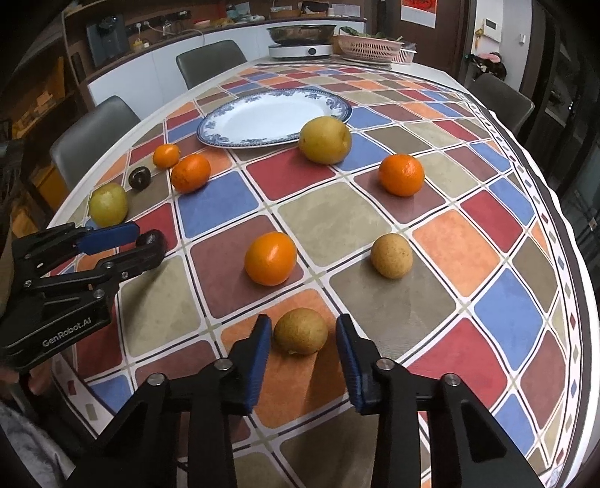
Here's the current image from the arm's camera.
Question: Give the depth of the point at (129, 384) relative to the camera.
Answer: 110 mm.

Question: Need the farther of the point at (239, 342) and the point at (319, 310) from the camera.
Answer: The point at (319, 310).

Question: how far is the point at (239, 342) from the point at (450, 85) in real life
Answer: 912 mm.

Question: How far back from the lens is the point at (336, 235)?
Answer: 167 mm.

